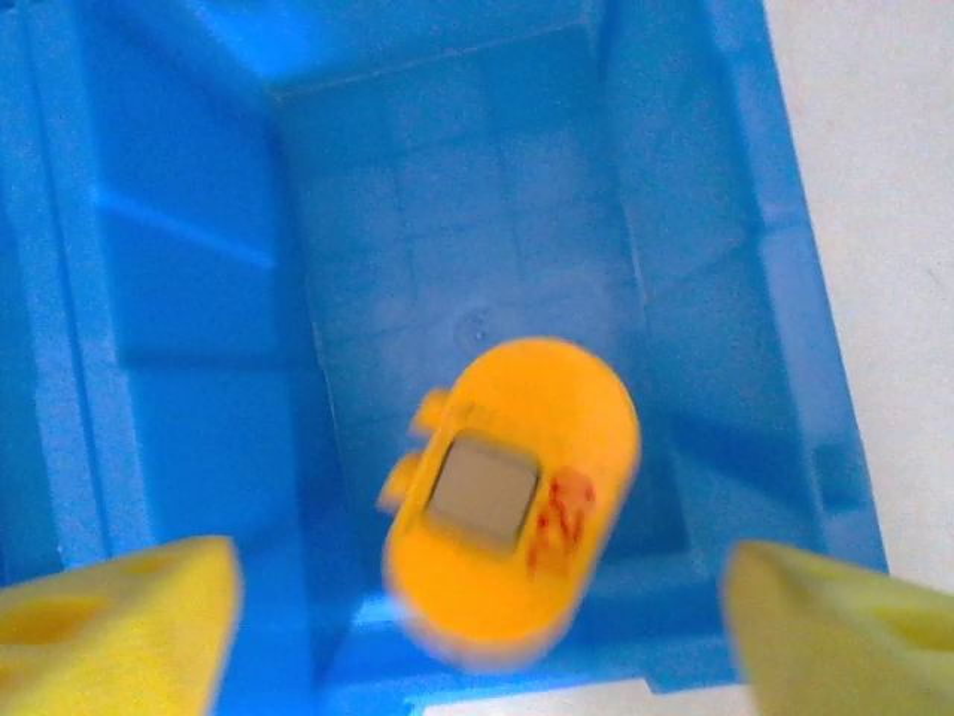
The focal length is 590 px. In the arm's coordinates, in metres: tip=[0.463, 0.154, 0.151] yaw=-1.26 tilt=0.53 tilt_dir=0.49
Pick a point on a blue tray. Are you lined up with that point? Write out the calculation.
Blue tray: pixel (279, 212)
Going straight down, the gripper lands at: (493, 533)
Offset right in the picture ≈ -0.087 m
Offset up in the picture ≈ 0.094 m
Picture right, in the arm's axes = (cos(yaw), sin(yaw)) = (cos(-1.26), sin(-1.26)) = (0.306, -0.952)
Picture up, in the arm's axes = (-sin(yaw), cos(yaw)) = (0.952, 0.306)
Move = offset right · picture right + offset up · picture up = -0.087 · (0.306, -0.952) + 0.094 · (0.952, 0.306) = (0.063, 0.112) m
Target = tip + move = (0.463, 0.154) + (0.063, 0.112) = (0.526, 0.266) m
Distance to move = √(0.063² + 0.112²) = 0.129 m
Lined up (within 0.02 m)? 0.129 ≥ 0.02, so no
